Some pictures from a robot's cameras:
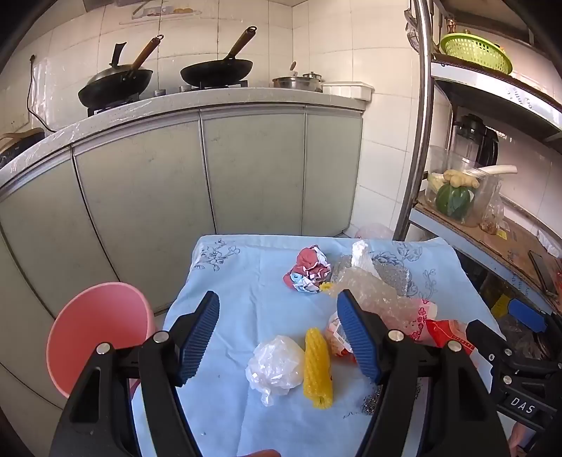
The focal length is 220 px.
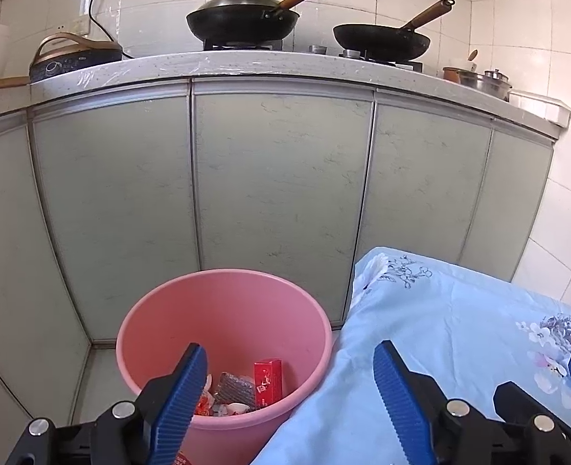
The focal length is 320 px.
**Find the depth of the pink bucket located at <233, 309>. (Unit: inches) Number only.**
16.2

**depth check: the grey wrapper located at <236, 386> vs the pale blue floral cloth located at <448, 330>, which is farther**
grey wrapper

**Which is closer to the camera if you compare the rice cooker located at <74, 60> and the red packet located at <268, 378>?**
red packet

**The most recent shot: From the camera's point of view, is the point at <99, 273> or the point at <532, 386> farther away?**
point at <99, 273>

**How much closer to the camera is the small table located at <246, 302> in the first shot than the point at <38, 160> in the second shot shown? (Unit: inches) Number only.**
9.8

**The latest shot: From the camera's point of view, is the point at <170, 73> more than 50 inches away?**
No.

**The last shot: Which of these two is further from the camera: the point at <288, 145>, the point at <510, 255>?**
point at <510, 255>

